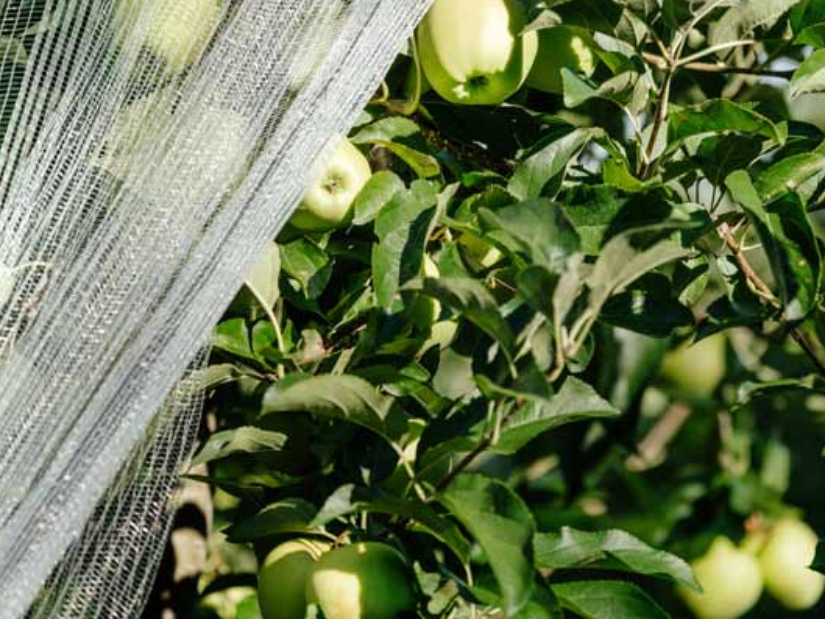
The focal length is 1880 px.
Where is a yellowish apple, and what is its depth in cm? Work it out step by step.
Pixel: (791, 565)
Opposite edges: (785, 519), (799, 610)
Span in pixels = sqrt((799 - 785)**2 + (610 - 519)**2) = 92 px
Actual span ~ 7.2 cm
Depth = focal length * actual span / span in pixels = 1880 * 7.2 / 92 = 147.1 cm
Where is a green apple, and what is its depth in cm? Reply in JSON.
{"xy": [476, 42], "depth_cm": 107.7}
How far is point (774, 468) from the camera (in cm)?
159.3
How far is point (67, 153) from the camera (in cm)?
101.0
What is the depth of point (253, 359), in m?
1.09
